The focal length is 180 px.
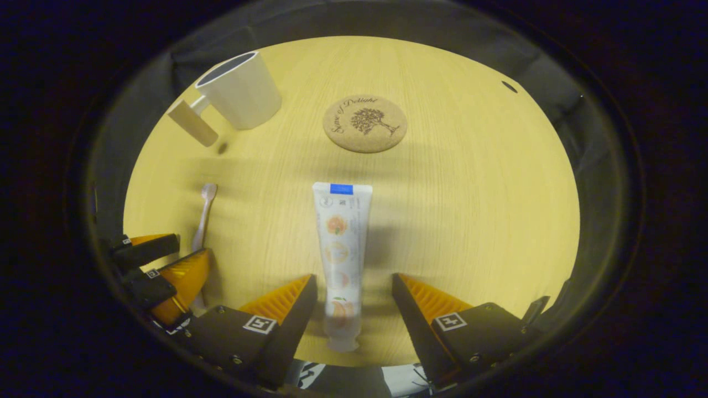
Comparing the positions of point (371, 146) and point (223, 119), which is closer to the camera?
point (371, 146)

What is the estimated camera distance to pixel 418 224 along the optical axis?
0.15 m

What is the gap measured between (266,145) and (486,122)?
30.4 centimetres

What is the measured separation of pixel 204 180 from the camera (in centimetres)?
16.9

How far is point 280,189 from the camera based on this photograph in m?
0.16

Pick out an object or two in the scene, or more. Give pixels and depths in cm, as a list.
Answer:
- round cork coaster [365,122]: 17.5 cm
- white toothpaste tube [338,249]: 13.8 cm

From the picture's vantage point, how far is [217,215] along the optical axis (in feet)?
0.52

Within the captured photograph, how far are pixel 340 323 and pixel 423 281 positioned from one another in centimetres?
8.8

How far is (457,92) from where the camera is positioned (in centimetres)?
19.6

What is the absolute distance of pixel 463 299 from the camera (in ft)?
0.44

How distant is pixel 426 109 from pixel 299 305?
0.27 meters

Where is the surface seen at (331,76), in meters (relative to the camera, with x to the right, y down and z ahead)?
(-0.037, -0.221, 0.203)

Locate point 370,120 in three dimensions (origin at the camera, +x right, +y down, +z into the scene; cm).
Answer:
(1.8, -10.4, 17.6)

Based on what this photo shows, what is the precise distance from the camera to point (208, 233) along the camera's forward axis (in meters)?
0.15

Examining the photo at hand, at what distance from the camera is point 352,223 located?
0.470 feet

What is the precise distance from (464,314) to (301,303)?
105mm

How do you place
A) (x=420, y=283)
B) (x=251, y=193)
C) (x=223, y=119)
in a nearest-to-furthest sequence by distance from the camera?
1. (x=420, y=283)
2. (x=251, y=193)
3. (x=223, y=119)

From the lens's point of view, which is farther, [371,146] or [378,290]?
[371,146]
